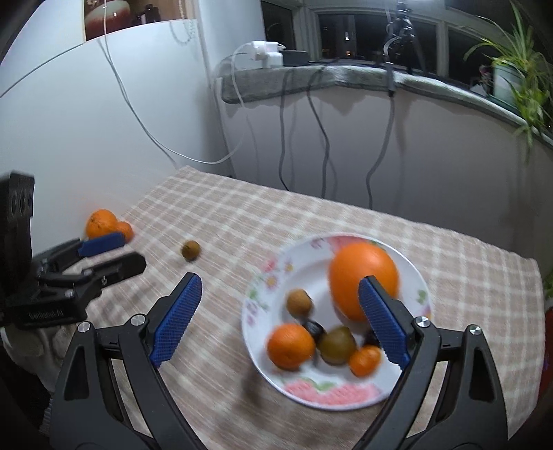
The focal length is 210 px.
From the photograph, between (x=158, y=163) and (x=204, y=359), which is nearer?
(x=204, y=359)

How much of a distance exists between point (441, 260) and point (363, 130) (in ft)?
0.98

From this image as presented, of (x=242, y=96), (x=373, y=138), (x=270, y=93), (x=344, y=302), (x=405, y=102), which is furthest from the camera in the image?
(x=242, y=96)

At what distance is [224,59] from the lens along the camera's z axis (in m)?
0.47

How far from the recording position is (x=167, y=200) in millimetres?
388

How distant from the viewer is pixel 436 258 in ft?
0.72

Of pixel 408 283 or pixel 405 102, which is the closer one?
pixel 408 283

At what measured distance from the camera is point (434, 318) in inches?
6.50

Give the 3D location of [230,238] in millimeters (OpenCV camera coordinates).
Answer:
(-69, 27, 294)

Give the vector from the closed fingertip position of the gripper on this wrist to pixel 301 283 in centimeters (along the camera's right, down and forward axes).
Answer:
(2.3, 3.2, 8.6)

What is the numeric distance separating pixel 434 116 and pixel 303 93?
27.8 cm

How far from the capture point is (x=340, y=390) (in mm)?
121

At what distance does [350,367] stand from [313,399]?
4.1cm

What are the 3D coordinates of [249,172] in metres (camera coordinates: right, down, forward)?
(-0.093, -0.144, 0.645)

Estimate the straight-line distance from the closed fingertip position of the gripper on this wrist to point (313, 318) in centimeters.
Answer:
9.4

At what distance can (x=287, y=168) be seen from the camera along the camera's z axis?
0.56m

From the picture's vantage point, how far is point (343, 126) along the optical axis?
409 mm

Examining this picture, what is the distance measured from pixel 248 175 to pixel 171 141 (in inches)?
10.65

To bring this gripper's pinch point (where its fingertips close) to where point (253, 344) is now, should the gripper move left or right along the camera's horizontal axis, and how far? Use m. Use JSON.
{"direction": "left", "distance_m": 0.022}

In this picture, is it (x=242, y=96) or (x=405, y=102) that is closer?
(x=405, y=102)

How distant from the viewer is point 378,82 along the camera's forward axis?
0.30m

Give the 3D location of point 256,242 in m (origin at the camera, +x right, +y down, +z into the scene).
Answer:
(-0.030, 0.032, 0.283)

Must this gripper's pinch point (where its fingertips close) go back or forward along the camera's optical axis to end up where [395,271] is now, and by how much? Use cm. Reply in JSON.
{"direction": "forward", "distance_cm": 2.5}

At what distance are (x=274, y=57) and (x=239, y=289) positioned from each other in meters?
0.46

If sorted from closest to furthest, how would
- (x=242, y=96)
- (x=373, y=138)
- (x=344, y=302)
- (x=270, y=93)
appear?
1. (x=344, y=302)
2. (x=373, y=138)
3. (x=270, y=93)
4. (x=242, y=96)

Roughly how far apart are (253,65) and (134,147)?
38.4 cm

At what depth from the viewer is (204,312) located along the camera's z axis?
0.21m
